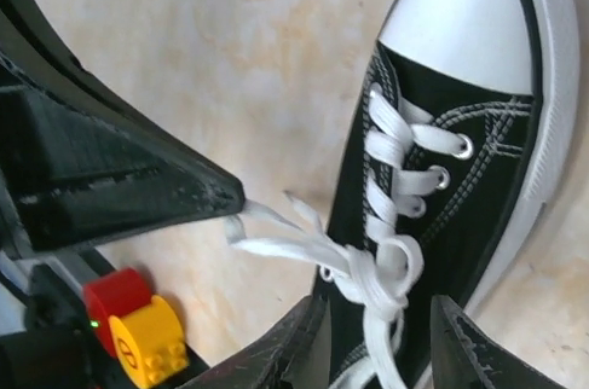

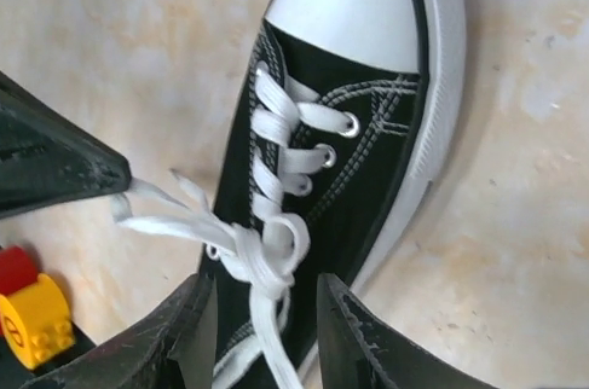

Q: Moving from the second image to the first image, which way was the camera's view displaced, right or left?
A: Left
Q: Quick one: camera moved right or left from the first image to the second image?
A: Right
